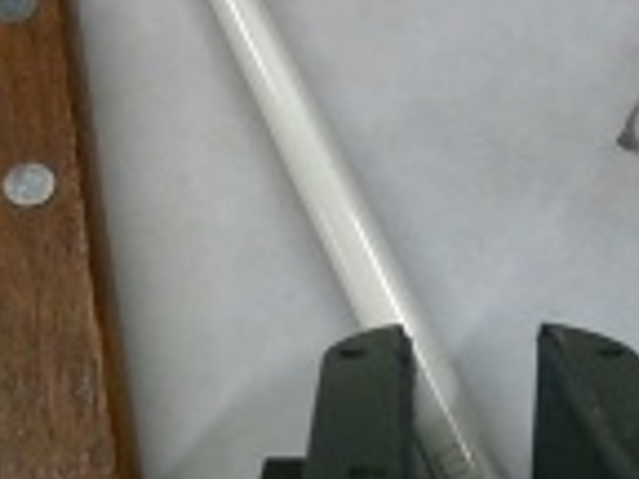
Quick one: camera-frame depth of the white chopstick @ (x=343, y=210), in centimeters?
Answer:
12.4 cm
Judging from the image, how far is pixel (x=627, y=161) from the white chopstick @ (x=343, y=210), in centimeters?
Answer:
3.9 cm
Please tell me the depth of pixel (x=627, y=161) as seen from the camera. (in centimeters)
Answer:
12.9 cm
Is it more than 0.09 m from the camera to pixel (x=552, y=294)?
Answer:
yes
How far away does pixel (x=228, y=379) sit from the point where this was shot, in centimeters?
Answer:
11.6 cm
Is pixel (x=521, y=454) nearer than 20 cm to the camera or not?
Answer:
yes
